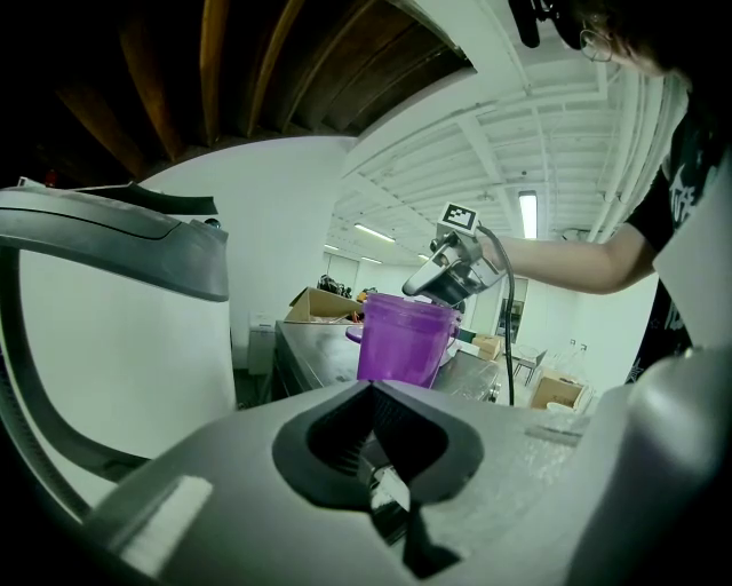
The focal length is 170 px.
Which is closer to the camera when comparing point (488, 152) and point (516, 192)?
point (488, 152)

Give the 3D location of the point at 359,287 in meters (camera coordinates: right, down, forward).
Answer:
(-0.244, -0.191, 5.166)

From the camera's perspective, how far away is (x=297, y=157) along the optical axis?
1175 millimetres

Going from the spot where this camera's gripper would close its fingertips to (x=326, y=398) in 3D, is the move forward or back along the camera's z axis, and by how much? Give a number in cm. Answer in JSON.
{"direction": "back", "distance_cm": 2.9}

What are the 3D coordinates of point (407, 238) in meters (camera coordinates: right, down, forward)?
(1.022, -1.426, 4.252)

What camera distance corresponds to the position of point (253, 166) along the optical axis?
969 mm

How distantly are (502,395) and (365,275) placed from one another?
4.433 metres

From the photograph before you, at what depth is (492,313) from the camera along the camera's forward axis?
460.4cm

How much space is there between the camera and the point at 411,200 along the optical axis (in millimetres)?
2650

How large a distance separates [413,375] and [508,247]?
277 millimetres

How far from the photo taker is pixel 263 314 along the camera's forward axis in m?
1.120

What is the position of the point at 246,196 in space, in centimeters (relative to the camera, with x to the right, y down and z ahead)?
(-88.3, -71.4, 100.8)

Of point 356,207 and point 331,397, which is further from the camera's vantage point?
point 356,207

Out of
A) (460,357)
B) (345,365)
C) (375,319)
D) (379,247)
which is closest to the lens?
(375,319)

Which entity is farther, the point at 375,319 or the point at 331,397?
the point at 375,319

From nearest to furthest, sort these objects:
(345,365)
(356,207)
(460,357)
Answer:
(345,365) < (460,357) < (356,207)

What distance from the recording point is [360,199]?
2951 mm

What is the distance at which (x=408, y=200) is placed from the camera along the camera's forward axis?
8.808ft

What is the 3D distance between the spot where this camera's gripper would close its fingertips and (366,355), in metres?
0.160

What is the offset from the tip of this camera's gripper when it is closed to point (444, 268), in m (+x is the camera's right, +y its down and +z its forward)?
(0.113, -0.094, 0.149)

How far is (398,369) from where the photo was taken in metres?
0.232

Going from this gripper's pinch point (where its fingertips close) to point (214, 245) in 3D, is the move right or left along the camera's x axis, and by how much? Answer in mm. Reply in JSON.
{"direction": "left", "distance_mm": 251}

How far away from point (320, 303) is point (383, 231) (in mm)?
3587

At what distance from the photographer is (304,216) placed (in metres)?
1.386

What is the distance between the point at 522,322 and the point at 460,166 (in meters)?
4.934

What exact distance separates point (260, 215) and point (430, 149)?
1804 millimetres

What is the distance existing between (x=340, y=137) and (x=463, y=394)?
2.112 meters
